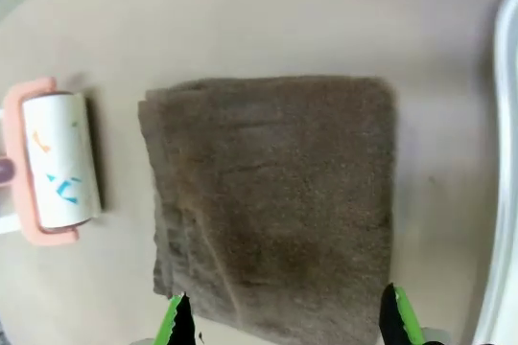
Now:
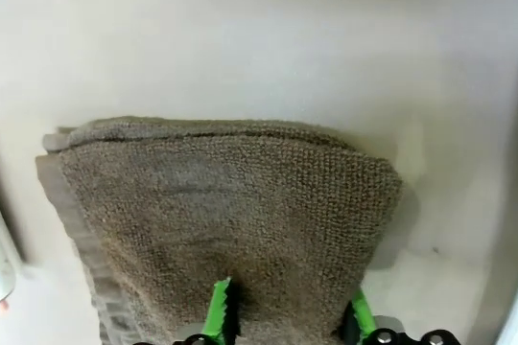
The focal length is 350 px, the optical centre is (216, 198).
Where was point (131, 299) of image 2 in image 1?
[189, 225]
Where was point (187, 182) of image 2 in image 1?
[245, 117]
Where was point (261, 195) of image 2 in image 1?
[294, 122]
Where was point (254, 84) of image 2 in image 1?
[294, 51]
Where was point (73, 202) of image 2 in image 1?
[160, 136]
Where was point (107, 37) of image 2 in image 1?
[201, 23]
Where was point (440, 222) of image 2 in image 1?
[432, 152]
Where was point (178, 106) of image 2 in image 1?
[244, 68]
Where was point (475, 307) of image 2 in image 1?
[476, 242]
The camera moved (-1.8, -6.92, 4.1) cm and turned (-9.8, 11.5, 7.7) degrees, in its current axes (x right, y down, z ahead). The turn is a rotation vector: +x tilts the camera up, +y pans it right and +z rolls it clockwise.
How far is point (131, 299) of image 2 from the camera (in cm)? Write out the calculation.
Same point in image 1: (189, 225)
Lens distortion: small
Corrected for the turn = (189, 225) rotated by (9.8, -11.5, -7.7) degrees = (116, 173)
Parallax in y = 173 − 299 = -126 px
Pixels from centre = 173 − 198 = -25 px
Depth = (focal length × move down − pixels from centre × move ahead) / parallax = (350 × (-6.92) − (-25) × 4.1) / (-126) = (-2422 − (-102.5)) / (-126) = -2319.5 / (-126) = 18.4 cm
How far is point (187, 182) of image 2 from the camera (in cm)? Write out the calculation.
Same point in image 1: (245, 117)
Lens distortion: small
Corrected for the turn = (245, 117) rotated by (9.8, -11.5, -7.7) degrees = (158, 51)
Parallax in y = 51 − 182 = -131 px
Pixels from centre = 51 − 198 = -147 px
Depth = (focal length × move down − pixels from centre × move ahead) / parallax = (350 × (-6.92) − (-147) × 4.1) / (-131) = (-2422 − (-602.7)) / (-131) = -1819.3 / (-131) = 13.9 cm
